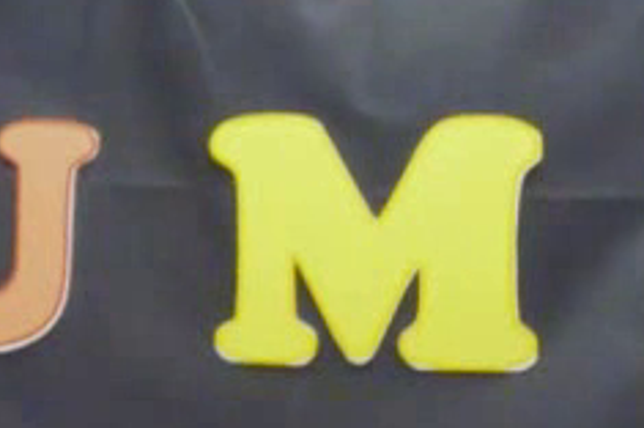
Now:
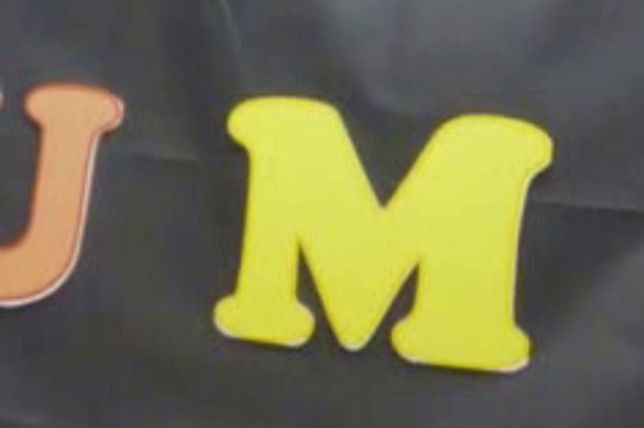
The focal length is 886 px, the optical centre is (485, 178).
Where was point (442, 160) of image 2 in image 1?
[433, 164]
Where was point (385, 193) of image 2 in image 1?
[377, 202]
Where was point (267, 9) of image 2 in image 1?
[238, 25]
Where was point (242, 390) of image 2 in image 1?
[251, 415]
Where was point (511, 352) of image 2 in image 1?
[519, 351]
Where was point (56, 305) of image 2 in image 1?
[51, 346]
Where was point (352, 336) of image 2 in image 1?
[357, 349]
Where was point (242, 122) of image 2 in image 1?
[224, 142]
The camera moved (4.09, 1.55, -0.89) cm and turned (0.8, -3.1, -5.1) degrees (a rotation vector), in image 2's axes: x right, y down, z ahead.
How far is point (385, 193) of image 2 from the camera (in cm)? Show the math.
Match in image 1: (377, 202)
Lens distortion: small
Without the rotation = (377, 202) rotated by (-0.8, 3.1, 5.1) degrees = (423, 207)
Shift in x = 423 − 385 = 38 px
Pixels from centre = 423 − 485 = -62 px
Depth = (focal length × move right − pixels from centre × move ahead) / shift = (886 × 4.09 − (-62) × (-0.89)) / 38 = (3623.74 − 55.18) / 38 = 3568.56 / 38 = 93.9 cm
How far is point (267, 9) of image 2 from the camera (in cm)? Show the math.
Match in image 1: (238, 25)
Lens distortion: too large to triangulate
Depth by eye ≈ 95.5 cm
